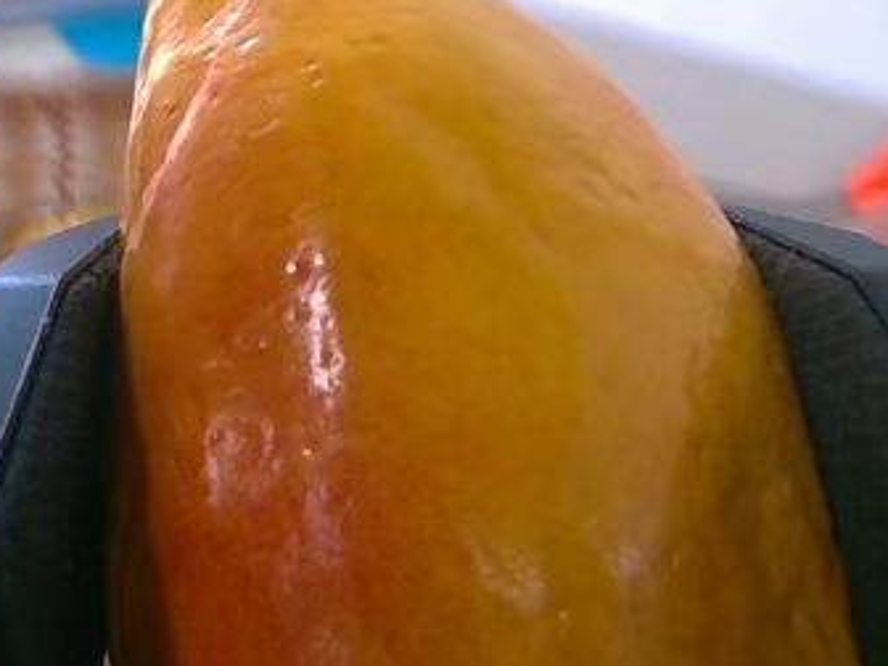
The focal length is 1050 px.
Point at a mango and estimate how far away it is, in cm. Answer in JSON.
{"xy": [477, 564], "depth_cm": 6.0}
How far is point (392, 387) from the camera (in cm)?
6.4
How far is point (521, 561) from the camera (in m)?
0.061
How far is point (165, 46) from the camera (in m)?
0.096
